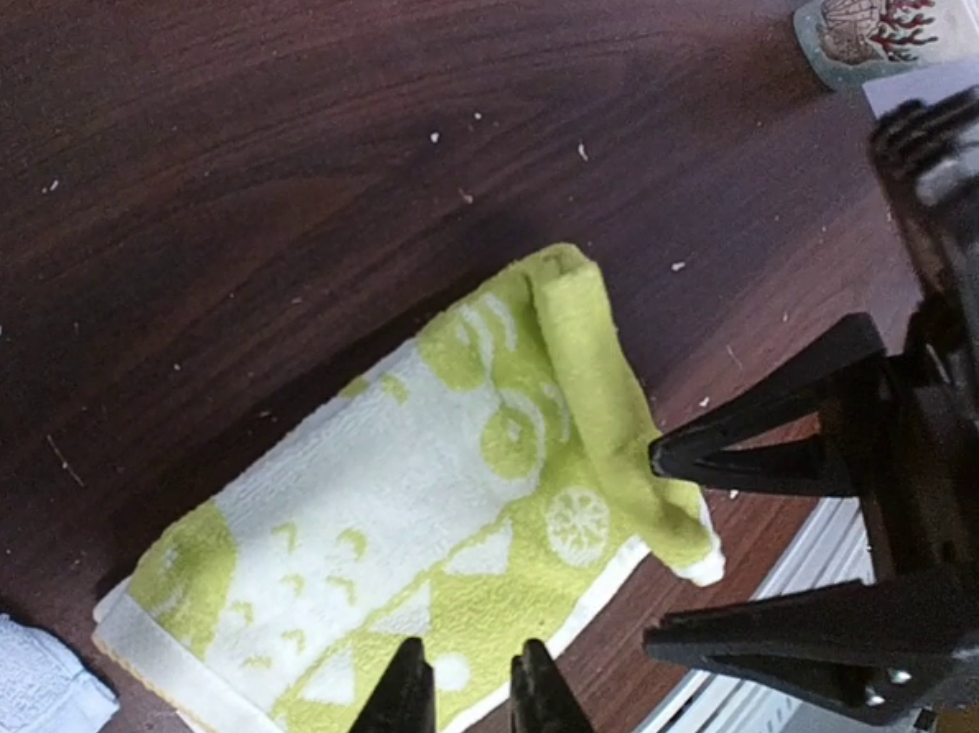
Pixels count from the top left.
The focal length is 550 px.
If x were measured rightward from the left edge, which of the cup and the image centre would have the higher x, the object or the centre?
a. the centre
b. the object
b. the object
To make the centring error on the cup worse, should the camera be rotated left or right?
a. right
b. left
b. left
